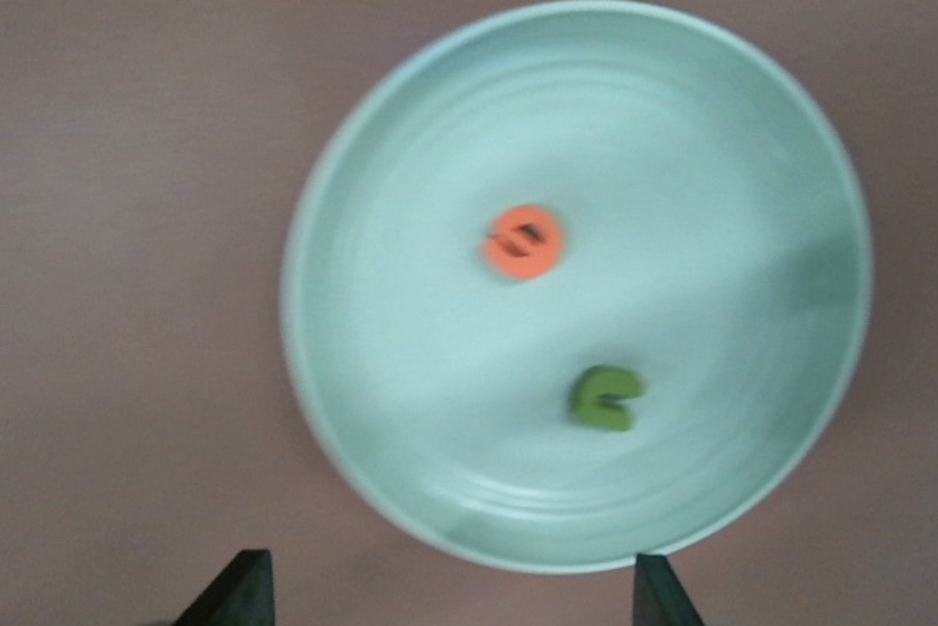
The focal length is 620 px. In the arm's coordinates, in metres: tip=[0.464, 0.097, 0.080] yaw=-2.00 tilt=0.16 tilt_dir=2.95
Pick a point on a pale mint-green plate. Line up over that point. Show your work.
Pale mint-green plate: pixel (694, 175)
Where the gripper would land: (461, 443)
Error right in the picture ~ 0.084 m
Error up in the picture ~ 0.100 m
Picture right, in the arm's axes = (cos(yaw), sin(yaw)) = (cos(-2.00), sin(-2.00)) = (-0.416, -0.909)
Picture up, in the arm's axes = (-sin(yaw), cos(yaw)) = (0.909, -0.416)
Move = error right * picture right + error up * picture up = 0.084 * (-0.416, -0.909) + 0.100 * (0.909, -0.416) = (0.056, -0.118) m
New position = tip + move = (0.464, 0.097) + (0.056, -0.118) = (0.520, -0.021) m
Distance to move = sqrt(0.056**2 + (-0.118)**2) = 0.131 m
Lined up before the move (within 0.02 m)? 0.131 >= 0.02, so no
